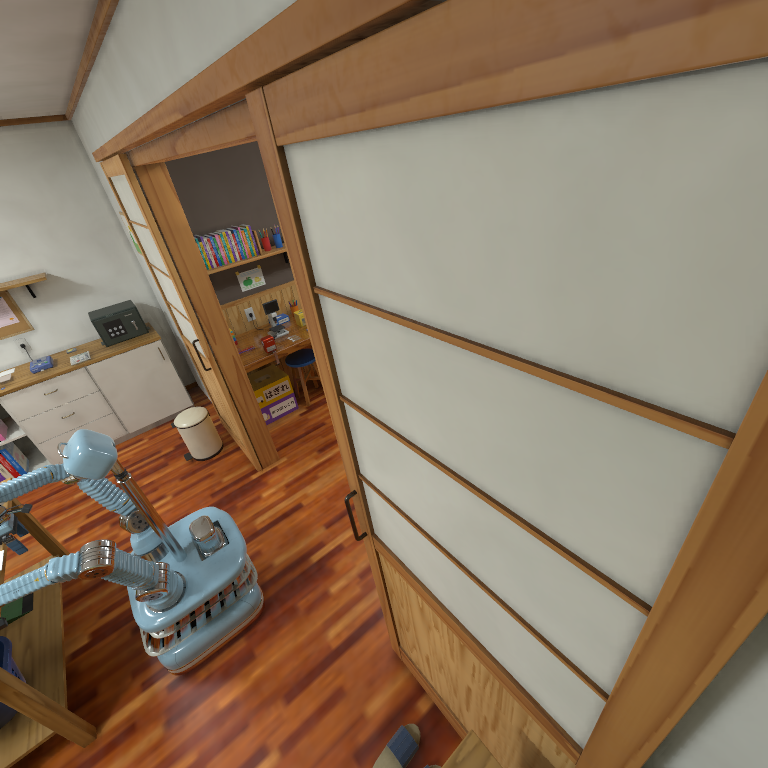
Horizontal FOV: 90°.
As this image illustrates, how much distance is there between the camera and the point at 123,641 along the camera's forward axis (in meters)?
1.945

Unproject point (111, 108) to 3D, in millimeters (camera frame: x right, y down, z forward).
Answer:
(-1183, -1196, 1656)

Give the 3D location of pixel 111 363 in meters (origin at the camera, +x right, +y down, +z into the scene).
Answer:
(-2.209, -0.166, 3.093)

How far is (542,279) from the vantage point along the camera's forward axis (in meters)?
0.378

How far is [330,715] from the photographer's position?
1581mm

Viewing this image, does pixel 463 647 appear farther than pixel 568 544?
Yes

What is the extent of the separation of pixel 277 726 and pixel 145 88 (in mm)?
2382

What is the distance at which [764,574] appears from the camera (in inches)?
12.65

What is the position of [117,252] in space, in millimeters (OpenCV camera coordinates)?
(-2281, -1126, 3266)

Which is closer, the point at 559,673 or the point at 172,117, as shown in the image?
the point at 559,673

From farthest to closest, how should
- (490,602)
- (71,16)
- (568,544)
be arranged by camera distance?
1. (71,16)
2. (490,602)
3. (568,544)

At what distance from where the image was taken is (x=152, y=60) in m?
1.036

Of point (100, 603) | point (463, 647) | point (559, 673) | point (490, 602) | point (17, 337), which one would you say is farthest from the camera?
point (17, 337)

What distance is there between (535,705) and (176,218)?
2370 mm

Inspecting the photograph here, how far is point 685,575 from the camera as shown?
38.1 centimetres

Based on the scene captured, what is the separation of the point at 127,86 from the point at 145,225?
33.66 inches

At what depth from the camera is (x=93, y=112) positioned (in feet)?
6.616

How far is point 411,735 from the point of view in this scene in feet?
4.870

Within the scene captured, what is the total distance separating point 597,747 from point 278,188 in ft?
3.747

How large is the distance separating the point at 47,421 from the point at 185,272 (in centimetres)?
199.6

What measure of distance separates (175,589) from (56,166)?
3214mm

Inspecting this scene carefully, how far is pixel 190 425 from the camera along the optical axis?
285.1 cm

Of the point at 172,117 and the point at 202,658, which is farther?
the point at 202,658
